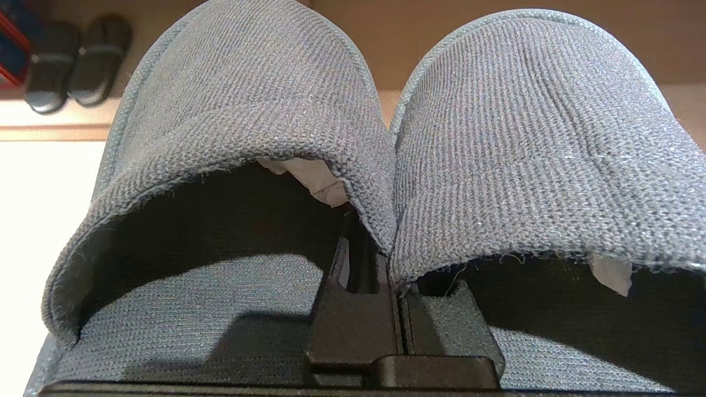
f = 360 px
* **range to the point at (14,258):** 766 mm
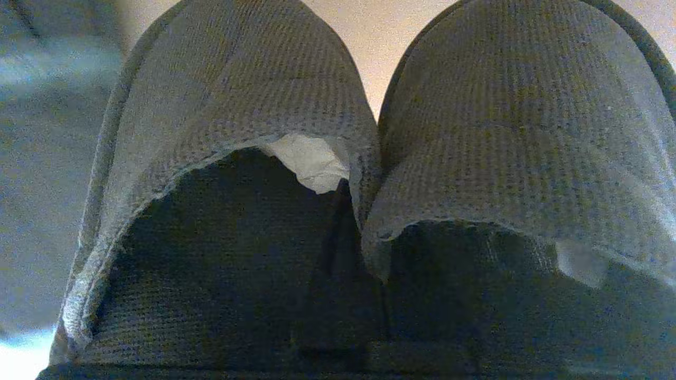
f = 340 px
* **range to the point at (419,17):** 319 mm
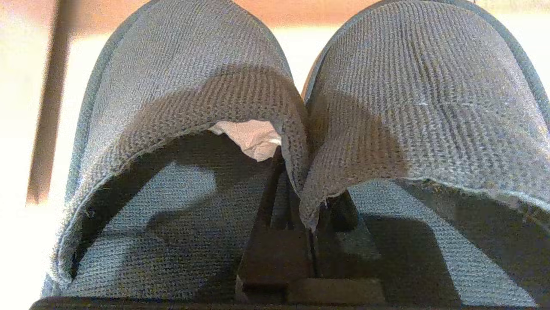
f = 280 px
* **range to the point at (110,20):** 214 mm
